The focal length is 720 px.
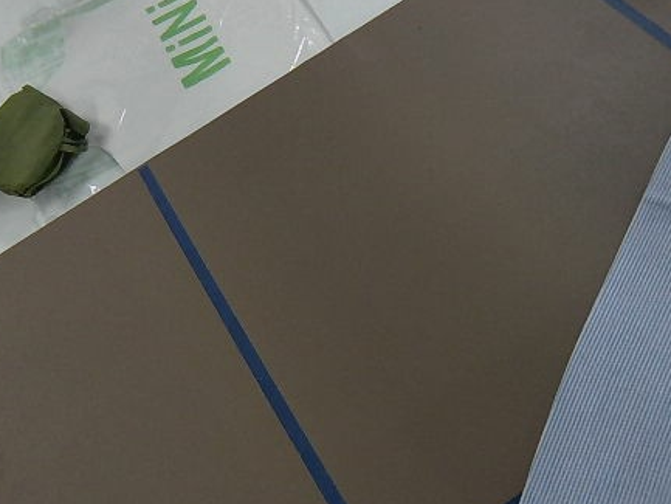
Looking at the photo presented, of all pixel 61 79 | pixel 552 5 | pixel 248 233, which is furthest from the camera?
pixel 61 79

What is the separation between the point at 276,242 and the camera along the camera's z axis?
1.824 feet

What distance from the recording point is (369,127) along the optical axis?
58.8cm

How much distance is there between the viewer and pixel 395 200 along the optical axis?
549 mm

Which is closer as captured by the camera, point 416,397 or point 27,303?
point 416,397

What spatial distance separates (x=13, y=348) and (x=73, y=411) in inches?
3.27

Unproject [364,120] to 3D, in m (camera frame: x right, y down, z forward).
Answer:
(0.024, -0.108, 0.593)

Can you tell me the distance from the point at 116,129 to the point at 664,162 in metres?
0.556

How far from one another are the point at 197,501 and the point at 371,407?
5.13 inches

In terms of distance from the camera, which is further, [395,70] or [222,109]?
[222,109]

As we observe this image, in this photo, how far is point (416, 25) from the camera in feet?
2.063

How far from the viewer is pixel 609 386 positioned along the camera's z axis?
1.457 ft

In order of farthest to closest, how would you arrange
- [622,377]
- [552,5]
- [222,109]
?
[222,109], [552,5], [622,377]

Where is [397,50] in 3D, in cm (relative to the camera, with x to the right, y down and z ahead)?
(5.3, -17.2, 62.1)

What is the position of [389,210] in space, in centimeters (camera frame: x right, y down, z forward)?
(4.1, -3.2, 54.7)

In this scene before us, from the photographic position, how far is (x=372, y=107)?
59.7cm

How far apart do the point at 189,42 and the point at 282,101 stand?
0.270 meters

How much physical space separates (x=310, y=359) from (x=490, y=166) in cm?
19.8

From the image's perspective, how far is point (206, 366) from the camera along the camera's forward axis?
0.519 meters

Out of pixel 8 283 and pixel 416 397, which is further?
pixel 8 283

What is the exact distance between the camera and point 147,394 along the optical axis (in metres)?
0.520

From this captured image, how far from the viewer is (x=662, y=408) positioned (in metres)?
0.430

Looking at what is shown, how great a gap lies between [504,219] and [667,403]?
0.166 m
